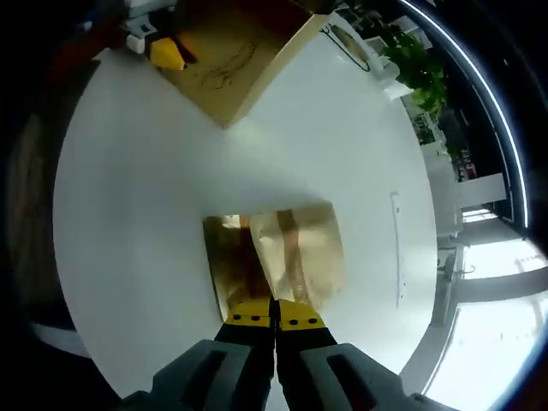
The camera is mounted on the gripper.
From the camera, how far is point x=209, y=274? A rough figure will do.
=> Estimated at 15 centimetres.
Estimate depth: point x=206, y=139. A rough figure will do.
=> Point x=206, y=139 sits about 17 centimetres away.
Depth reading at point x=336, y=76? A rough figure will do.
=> Its depth is about 35 centimetres.
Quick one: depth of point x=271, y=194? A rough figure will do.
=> The camera is 20 centimetres from point x=271, y=194.
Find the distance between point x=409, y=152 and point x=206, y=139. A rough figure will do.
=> Looks like 72 centimetres.
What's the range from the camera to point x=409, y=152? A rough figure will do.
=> I'd say 56 centimetres.
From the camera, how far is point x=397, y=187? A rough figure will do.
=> It's about 41 centimetres away.
